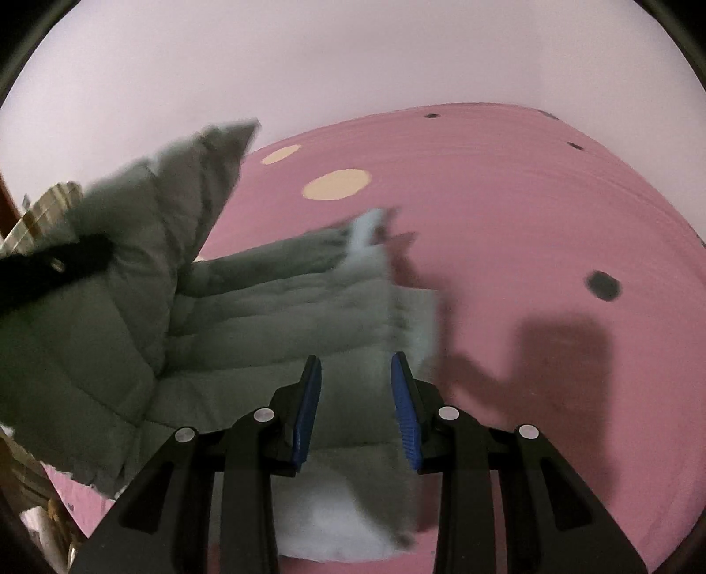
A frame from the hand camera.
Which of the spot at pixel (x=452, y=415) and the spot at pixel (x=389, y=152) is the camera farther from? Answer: The spot at pixel (x=389, y=152).
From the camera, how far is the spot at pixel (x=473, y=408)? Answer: 15.1 centimeters.
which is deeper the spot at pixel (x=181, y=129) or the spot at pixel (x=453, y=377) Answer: The spot at pixel (x=181, y=129).
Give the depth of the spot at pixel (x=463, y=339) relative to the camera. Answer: 18.2 centimeters.
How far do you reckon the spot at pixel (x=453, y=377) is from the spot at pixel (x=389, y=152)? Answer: 39.3 centimeters.
